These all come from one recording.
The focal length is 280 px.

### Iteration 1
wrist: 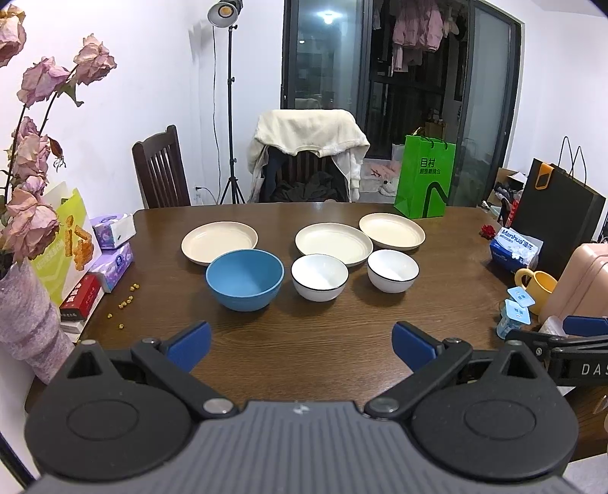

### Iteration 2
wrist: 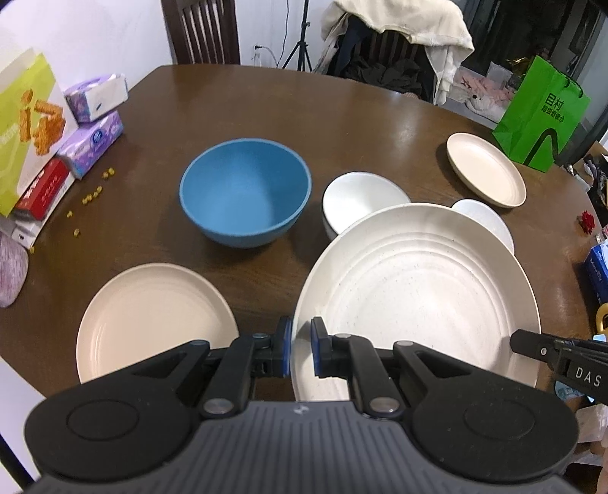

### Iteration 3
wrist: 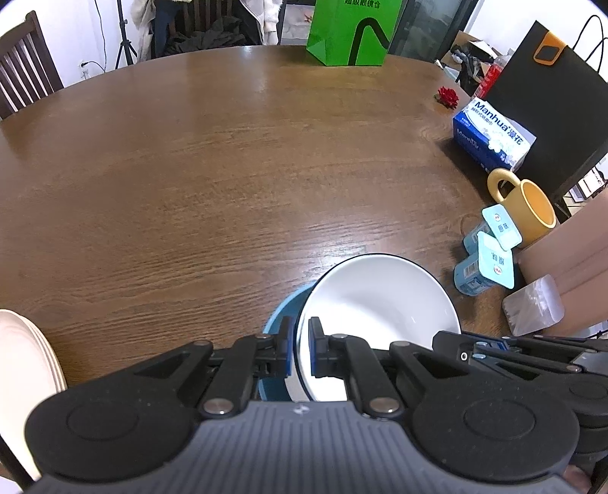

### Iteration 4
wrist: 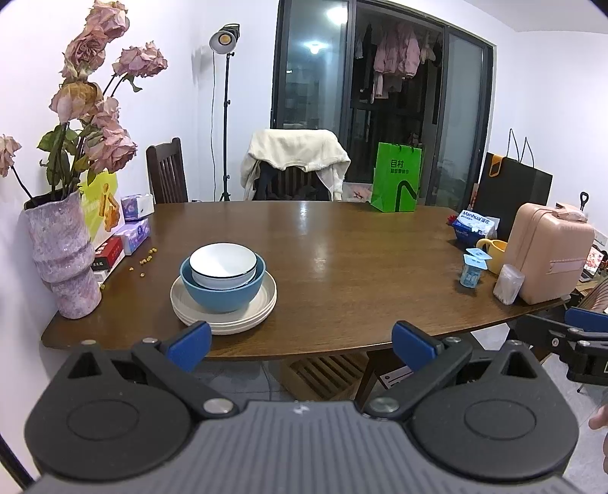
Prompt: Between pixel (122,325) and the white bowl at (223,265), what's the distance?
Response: ~23.2 cm

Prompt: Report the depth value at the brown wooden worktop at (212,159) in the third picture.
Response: ~36.0 cm

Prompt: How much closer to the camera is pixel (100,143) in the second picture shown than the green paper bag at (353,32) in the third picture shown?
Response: 8.2 cm

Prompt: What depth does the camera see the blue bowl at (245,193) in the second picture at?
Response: ~37.3 cm

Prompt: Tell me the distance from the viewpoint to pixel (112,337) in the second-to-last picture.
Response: ~24.0 cm

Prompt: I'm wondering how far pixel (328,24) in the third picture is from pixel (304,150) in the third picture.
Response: ~34.2 cm

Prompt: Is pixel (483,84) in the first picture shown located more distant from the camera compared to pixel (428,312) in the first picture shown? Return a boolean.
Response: true

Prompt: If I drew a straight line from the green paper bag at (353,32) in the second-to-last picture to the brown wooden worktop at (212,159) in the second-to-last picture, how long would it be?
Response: ~43.6 cm

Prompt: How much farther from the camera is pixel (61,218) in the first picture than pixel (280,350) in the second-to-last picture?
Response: 30.5 cm

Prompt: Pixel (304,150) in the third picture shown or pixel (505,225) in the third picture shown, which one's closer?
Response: pixel (505,225) in the third picture shown

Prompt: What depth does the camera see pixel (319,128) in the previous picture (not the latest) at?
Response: ~42.0 cm

